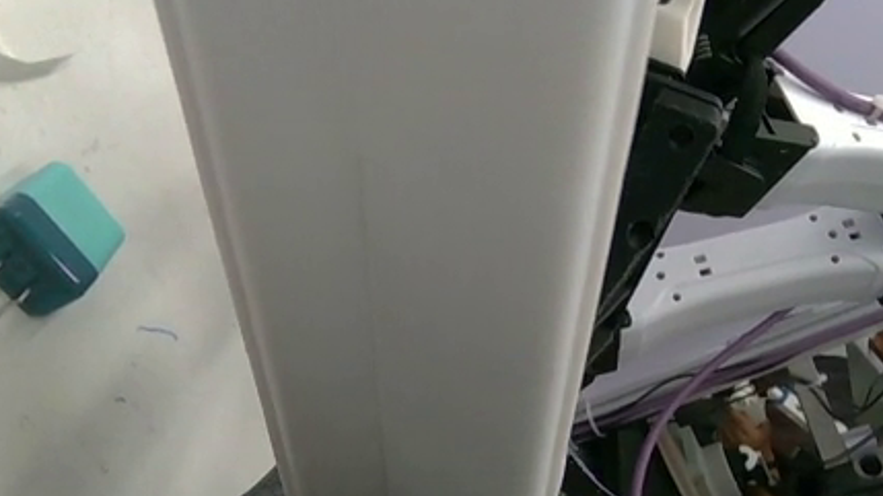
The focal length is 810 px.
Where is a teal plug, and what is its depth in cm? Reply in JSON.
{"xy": [48, 237], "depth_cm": 27.9}
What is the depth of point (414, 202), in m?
0.061
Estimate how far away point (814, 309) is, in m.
0.754
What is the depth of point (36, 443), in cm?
27.3
